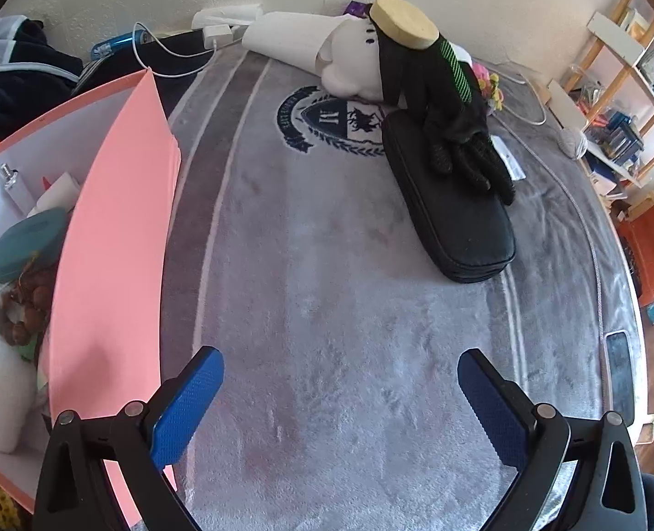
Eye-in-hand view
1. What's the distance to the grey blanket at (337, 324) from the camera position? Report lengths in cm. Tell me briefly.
Estimated at 23.3 cm.
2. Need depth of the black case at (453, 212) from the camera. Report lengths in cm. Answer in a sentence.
I'd say 25.5 cm.
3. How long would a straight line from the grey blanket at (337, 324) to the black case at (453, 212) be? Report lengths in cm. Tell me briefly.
15.4 cm
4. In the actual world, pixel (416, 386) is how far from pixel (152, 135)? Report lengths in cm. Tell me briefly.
~32.0 cm
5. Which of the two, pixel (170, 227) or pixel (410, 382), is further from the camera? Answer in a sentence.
Pixel (170, 227) is the more distant one.
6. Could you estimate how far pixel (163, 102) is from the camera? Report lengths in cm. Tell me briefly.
31.8 cm, roughly.
